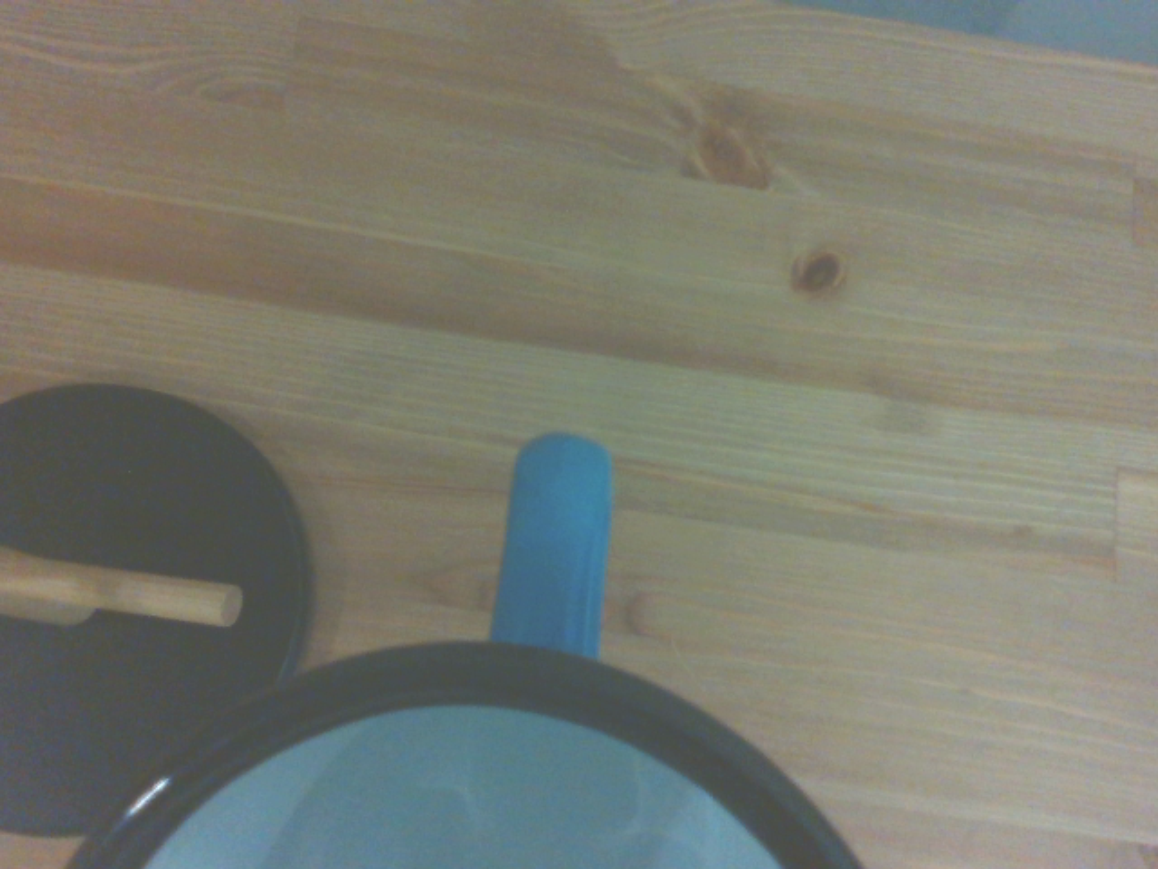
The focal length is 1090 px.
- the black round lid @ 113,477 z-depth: 15.4 inches
